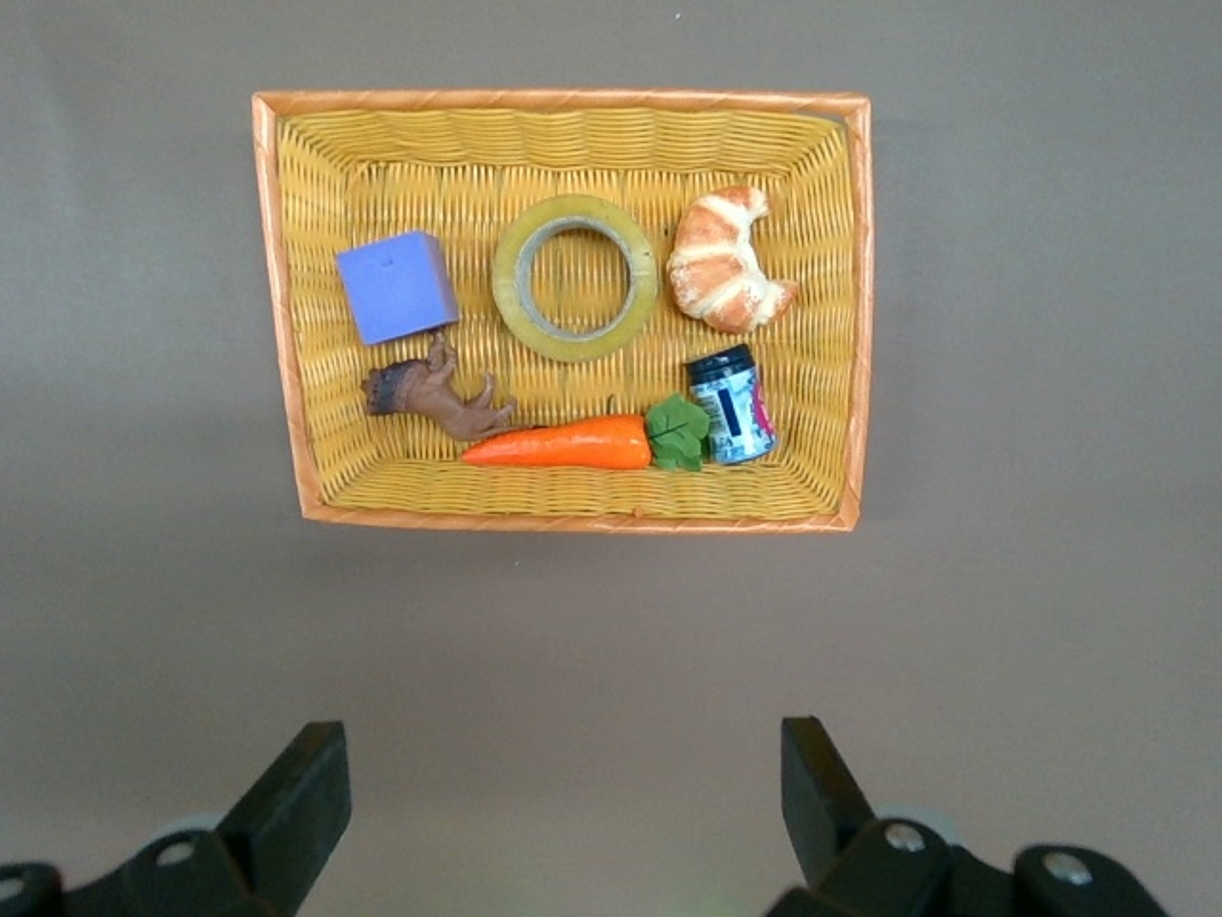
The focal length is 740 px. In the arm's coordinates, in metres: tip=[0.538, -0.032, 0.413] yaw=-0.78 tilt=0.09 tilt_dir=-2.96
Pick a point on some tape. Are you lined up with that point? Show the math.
Tape: at (569, 211)
Where the gripper would land: (621, 445)
Error right in the image ~ -0.033 m
Error up in the image ~ 0.163 m
Image right, in the arm's axes = (cos(yaw), sin(yaw)) = (cos(-0.78), sin(-0.78)) = (0.711, -0.703)
Image up, in the arm's axes = (-sin(yaw), cos(yaw)) = (0.703, 0.711)
Move = error right * image right + error up * image up = -0.033 * (0.711, -0.703) + 0.163 * (0.703, 0.711) = (0.091, 0.139) m
New position = tip + move = (0.538, -0.032) + (0.091, 0.139) = (0.629, 0.107) m
Distance to move = sqrt(0.091**2 + 0.139**2) = 0.166 m
Lined up (within 0.02 m)? 0.166 >= 0.02, so no
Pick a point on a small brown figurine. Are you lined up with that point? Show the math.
Small brown figurine: at (413, 386)
Where the gripper would land: (621, 445)
Error right in the image ~ -0.147 m
Error up in the image ~ 0.046 m
Image right, in the arm's axes = (cos(yaw), sin(yaw)) = (cos(-0.78), sin(-0.78)) = (0.711, -0.703)
Image up, in the arm's axes = (-sin(yaw), cos(yaw)) = (0.703, 0.711)
Move = error right * image right + error up * image up = -0.147 * (0.711, -0.703) + 0.046 * (0.703, 0.711) = (-0.072, 0.136) m
New position = tip + move = (0.538, -0.032) + (-0.072, 0.136) = (0.466, 0.104) m
Distance to move = sqrt((-0.072)**2 + 0.136**2) = 0.154 m
Lined up (within 0.02 m)? 0.154 >= 0.02, so no
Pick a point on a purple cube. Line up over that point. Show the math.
Purple cube: at (396, 281)
Where the gripper would land: (621, 445)
Error right in the image ~ -0.144 m
Error up in the image ~ 0.117 m
Image right, in the arm's axes = (cos(yaw), sin(yaw)) = (cos(-0.78), sin(-0.78)) = (0.711, -0.703)
Image up, in the arm's axes = (-sin(yaw), cos(yaw)) = (0.703, 0.711)
Move = error right * image right + error up * image up = -0.144 * (0.711, -0.703) + 0.117 * (0.703, 0.711) = (-0.020, 0.184) m
New position = tip + move = (0.538, -0.032) + (-0.020, 0.184) = (0.518, 0.152) m
Distance to move = sqrt((-0.020)**2 + 0.184**2) = 0.185 m
Lined up before moving (within 0.02 m)? 0.185 >= 0.02, so no
